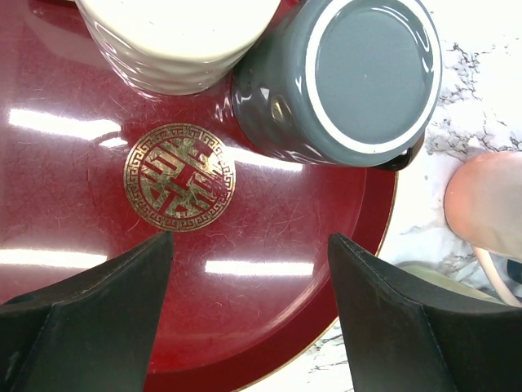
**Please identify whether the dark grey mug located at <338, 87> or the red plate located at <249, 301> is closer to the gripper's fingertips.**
the dark grey mug

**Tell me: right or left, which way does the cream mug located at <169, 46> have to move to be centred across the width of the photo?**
right

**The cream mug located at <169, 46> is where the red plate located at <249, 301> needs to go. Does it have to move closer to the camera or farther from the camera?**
closer

